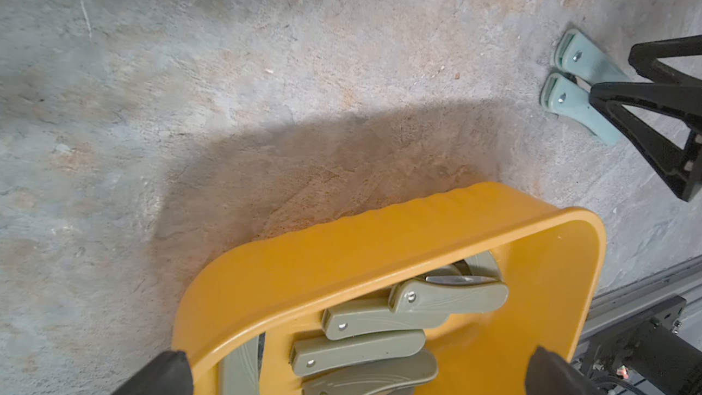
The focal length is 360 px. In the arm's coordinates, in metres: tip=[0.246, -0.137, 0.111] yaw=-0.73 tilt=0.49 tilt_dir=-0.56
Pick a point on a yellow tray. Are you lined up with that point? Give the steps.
Yellow tray: pixel (267, 287)
Spot straight below the gripper: (265, 194)
Error right in the image: about -0.012 m
Error up in the image: about -0.012 m
Image right, in the arm's axes = (cos(yaw), sin(yaw)) = (cos(-0.73), sin(-0.73)) = (0.745, -0.667)
Image up, in the arm's axes = (-sin(yaw), cos(yaw)) = (0.667, 0.745)
Move = error right * image right + error up * image up = -0.012 * (0.745, -0.667) + (-0.012) * (0.667, 0.745) = (-0.017, -0.001) m
Goal = tip + move = (0.246, -0.137) + (-0.017, -0.001) = (0.229, -0.138) m
Length of the move = sqrt((-0.017)^2 + (-0.001)^2) = 0.017 m
Lined up (within 0.02 m)? 0.017 < 0.02, so yes
